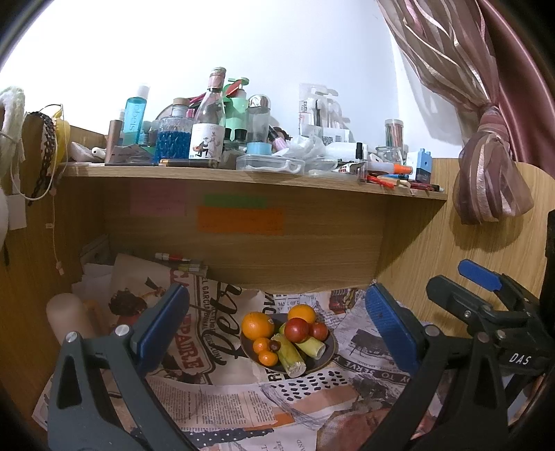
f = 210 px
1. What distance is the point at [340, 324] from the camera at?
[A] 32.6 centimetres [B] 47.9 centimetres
[B] 47.9 centimetres
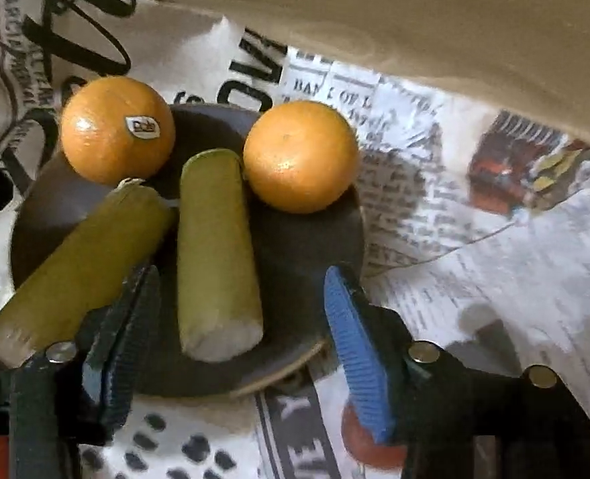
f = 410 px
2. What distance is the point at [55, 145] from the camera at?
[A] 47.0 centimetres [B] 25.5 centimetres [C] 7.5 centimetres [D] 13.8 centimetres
[B] 25.5 centimetres
